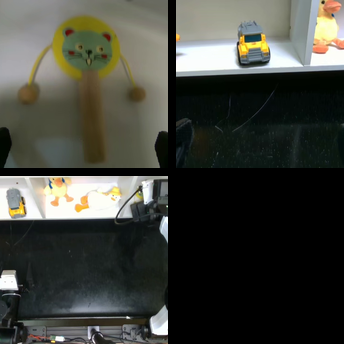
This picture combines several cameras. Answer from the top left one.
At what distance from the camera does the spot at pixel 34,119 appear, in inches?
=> about 4.5 inches
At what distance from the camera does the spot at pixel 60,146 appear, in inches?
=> about 4.5 inches
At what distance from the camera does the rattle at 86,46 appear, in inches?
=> about 4.7 inches
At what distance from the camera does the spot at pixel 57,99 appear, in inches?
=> about 4.7 inches
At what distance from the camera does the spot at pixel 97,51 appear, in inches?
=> about 4.7 inches
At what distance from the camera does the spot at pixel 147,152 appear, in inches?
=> about 5.1 inches
